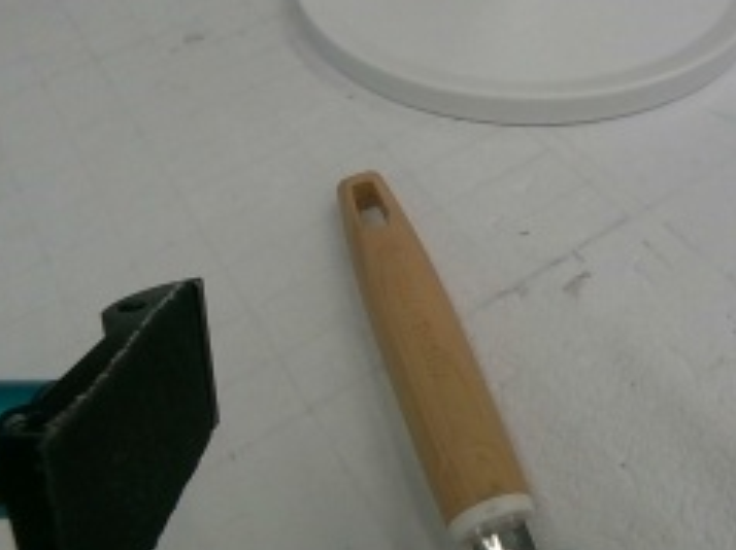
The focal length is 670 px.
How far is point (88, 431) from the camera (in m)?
0.067
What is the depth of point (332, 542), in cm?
16.2
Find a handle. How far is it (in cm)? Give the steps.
Location: (449, 409)
Edge pixels: (388, 368), (462, 337)
Size in the image = sqrt((462 - 388)^2 + (368 - 337)^2) = 80 px
Actual size ≈ 2.1 cm
Depth = focal length * actual size / size in the image = 670 * 2.1 / 80 = 17.6 cm
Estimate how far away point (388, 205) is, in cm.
21.0
